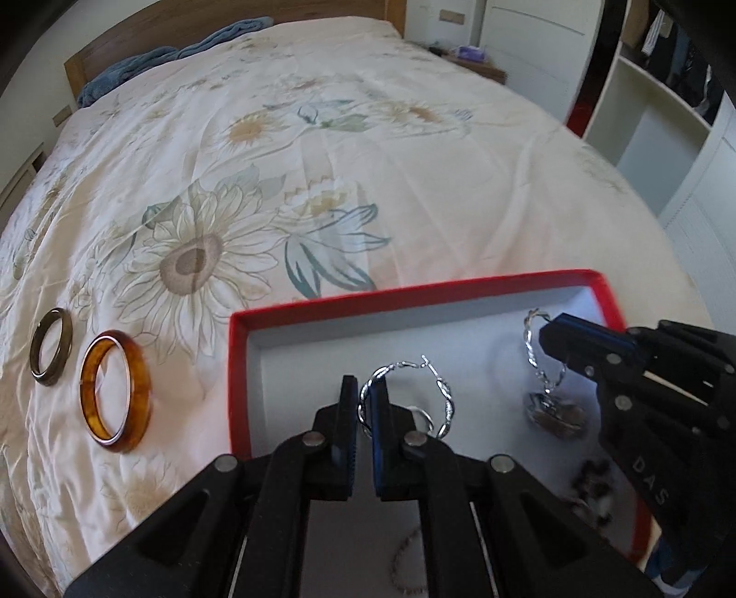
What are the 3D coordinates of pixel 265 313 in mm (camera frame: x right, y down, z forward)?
(-38, 2, 104)

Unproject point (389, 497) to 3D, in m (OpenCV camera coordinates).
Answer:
(0.007, 0.052, 0.066)

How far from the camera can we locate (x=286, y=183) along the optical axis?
0.196 metres

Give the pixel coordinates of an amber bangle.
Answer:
[116, 390]

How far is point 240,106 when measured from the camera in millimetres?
299

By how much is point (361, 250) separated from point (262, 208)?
0.269 feet

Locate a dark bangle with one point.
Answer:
[49,347]

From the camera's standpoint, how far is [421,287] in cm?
11.3

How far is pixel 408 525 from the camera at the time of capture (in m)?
0.101

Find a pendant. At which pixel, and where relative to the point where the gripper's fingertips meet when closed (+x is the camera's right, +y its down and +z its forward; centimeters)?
[556,413], offset (10.4, 2.2, -1.1)

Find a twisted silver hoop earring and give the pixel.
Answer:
(443, 405)

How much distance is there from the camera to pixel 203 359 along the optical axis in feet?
0.441

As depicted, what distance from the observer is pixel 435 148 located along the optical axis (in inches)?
8.85

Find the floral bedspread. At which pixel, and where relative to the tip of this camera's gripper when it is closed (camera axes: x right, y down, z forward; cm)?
(322, 160), offset (-3.5, -15.9, 8.1)

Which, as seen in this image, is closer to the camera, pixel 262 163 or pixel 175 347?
pixel 175 347

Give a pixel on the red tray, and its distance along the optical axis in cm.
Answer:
(413, 294), 11.7 cm

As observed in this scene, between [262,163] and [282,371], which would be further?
[262,163]

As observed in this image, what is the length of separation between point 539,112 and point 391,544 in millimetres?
605

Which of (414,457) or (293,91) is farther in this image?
(293,91)

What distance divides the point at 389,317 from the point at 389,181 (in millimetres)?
119

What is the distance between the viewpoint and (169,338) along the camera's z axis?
0.138m

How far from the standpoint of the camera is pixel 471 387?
132 mm

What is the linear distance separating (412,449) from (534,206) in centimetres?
21.0
